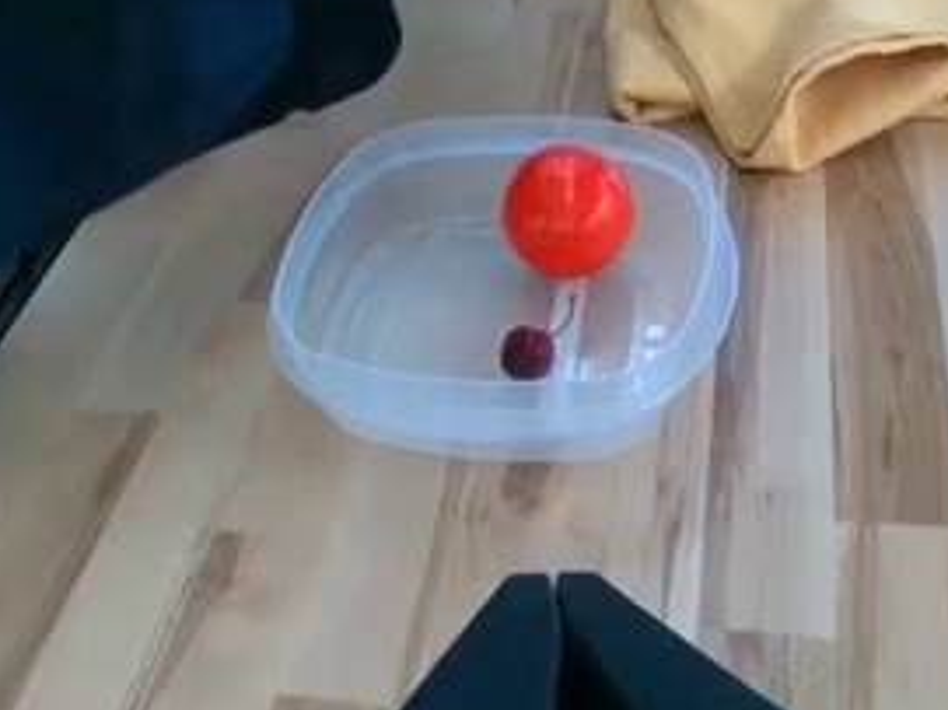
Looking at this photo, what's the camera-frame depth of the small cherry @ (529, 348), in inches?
Roughly 17.7 inches
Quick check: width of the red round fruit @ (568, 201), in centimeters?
Roughly 5.1 centimeters
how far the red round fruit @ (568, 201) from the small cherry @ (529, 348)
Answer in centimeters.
Roughly 6.2 centimeters
